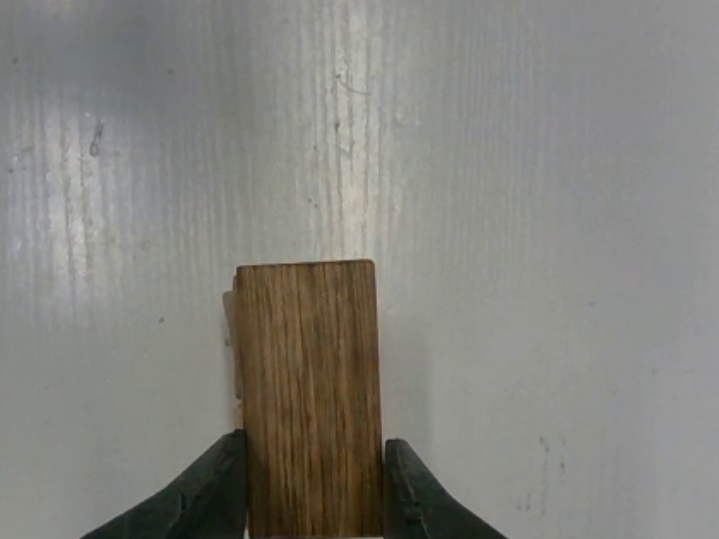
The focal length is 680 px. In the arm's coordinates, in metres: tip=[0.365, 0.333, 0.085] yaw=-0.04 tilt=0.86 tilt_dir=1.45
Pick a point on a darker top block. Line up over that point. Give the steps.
Darker top block: at (310, 390)
Going straight down, the gripper lands at: (315, 453)
Offset right in the picture ~ -0.002 m
Offset up in the picture ~ 0.015 m
Picture right, in the arm's axes = (cos(yaw), sin(yaw)) = (cos(-0.04), sin(-0.04)) = (0.999, -0.040)
Picture up, in the arm's axes = (-sin(yaw), cos(yaw)) = (0.040, 0.999)
Move = offset right * picture right + offset up * picture up = -0.002 * (0.999, -0.040) + 0.015 * (0.040, 0.999) = (-0.001, 0.015) m
Target = tip + move = (0.365, 0.333) + (-0.001, 0.015) = (0.364, 0.348) m
Distance to move = sqrt((-0.001)**2 + 0.015**2) = 0.015 m
Already lined up (within 0.02 m)? 0.015 < 0.02, so yes
